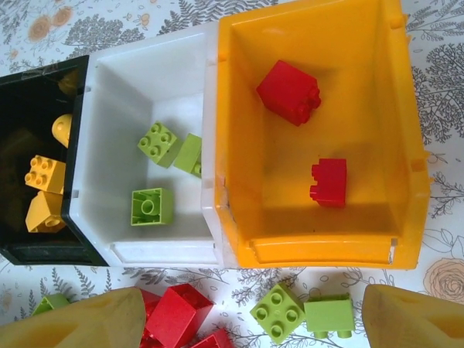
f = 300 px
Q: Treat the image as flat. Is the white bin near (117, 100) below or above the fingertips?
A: above
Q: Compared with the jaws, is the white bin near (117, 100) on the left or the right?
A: left
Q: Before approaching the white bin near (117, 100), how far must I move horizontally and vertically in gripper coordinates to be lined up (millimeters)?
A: left: 119 millimeters, up: 26 millimeters
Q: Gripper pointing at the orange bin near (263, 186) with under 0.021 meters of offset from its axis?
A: no
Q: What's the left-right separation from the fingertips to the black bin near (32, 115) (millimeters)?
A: left: 231 millimeters
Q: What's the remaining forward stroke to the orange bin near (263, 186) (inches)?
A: 6.5 inches
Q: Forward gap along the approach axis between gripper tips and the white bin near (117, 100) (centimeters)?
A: 20.9 centimeters
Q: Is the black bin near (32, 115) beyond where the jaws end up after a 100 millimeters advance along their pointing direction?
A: yes
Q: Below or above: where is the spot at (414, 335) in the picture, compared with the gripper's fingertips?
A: below
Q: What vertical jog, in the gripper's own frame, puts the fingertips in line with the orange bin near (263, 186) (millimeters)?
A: down: 40 millimeters
